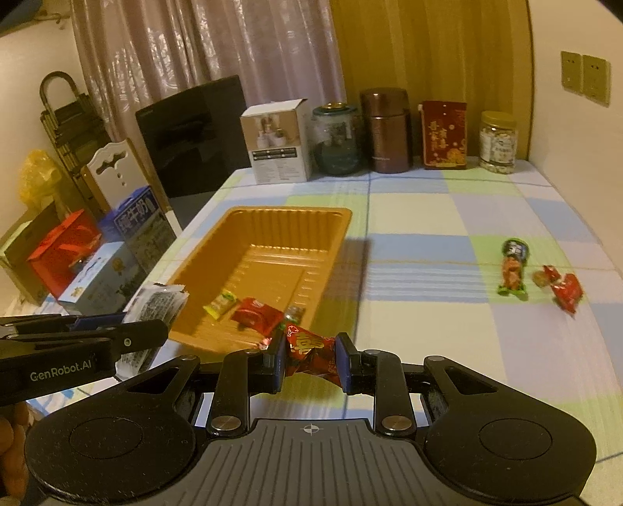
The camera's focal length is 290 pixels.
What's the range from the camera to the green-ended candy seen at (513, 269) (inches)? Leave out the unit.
12.6
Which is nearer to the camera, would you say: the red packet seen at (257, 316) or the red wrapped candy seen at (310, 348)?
red wrapped candy
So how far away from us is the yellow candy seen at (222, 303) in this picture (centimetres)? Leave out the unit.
38.7
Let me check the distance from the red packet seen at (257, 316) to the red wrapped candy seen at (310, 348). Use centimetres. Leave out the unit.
22.5
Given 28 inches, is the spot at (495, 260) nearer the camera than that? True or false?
True.
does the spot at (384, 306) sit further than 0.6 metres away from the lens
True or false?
False.
